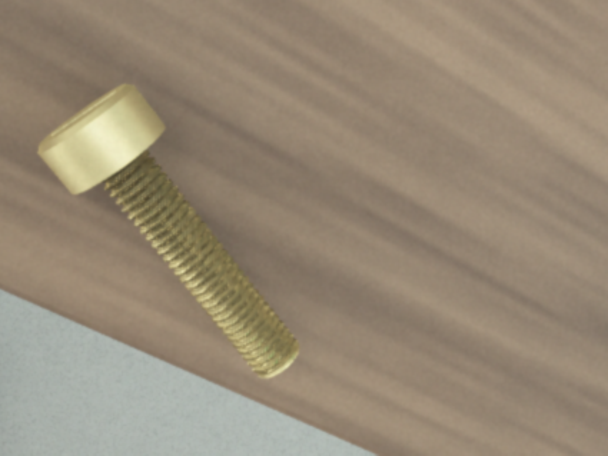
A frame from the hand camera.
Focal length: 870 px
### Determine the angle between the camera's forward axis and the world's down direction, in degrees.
19

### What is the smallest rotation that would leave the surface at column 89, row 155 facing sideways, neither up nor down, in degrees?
81

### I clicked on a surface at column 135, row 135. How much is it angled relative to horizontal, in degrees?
38

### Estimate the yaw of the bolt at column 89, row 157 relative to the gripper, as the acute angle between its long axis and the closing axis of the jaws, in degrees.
57

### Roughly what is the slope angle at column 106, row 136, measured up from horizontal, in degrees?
15

